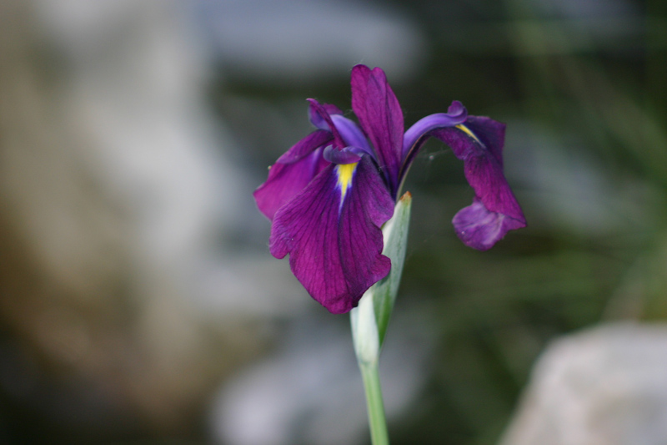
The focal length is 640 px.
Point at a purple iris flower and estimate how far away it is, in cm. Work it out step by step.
Location: (367, 188)
Endpoints: (272, 230), (504, 128)
Size in pixels = sqrt((504 - 272)^2 + (230 - 128)^2) = 253 px
True size ≈ 8.8 cm
Depth = focal length * true size / size in pixels = 640 * 8.8 / 253 = 22.3 cm
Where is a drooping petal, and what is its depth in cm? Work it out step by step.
Location: (336, 233)
Endpoints: (321, 303), (351, 164)
Size in pixels = sqrt((351 - 321)^2 + (303 - 164)^2) = 142 px
True size ≈ 4.5 cm
Depth = focal length * true size / size in pixels = 640 * 4.5 / 142 = 20.3 cm
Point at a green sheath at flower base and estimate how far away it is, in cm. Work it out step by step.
Location: (398, 260)
Endpoints: (379, 344), (406, 192)
Size in pixels = sqrt((406 - 379)^2 + (344 - 192)^2) = 154 px
True size ≈ 5.4 cm
Depth = focal length * true size / size in pixels = 640 * 5.4 / 154 = 22.4 cm
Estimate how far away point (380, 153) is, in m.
0.228
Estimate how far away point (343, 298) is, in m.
0.197
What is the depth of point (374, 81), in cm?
22.4
